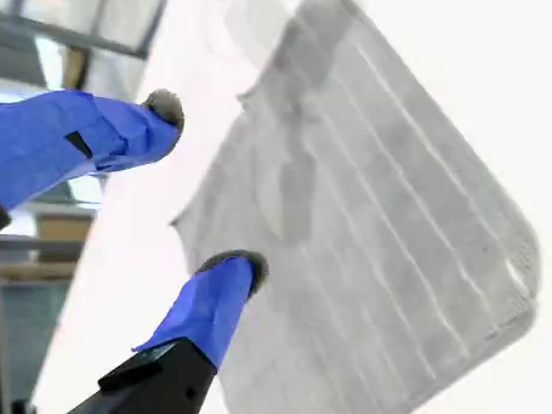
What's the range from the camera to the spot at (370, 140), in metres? 0.348 metres.
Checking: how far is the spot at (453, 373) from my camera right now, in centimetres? 28.1 centimetres.
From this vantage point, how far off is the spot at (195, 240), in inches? 20.3 inches.
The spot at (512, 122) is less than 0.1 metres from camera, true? No.
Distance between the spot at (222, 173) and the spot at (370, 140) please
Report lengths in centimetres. 18.3 centimetres.
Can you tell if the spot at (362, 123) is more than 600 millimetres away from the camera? No.
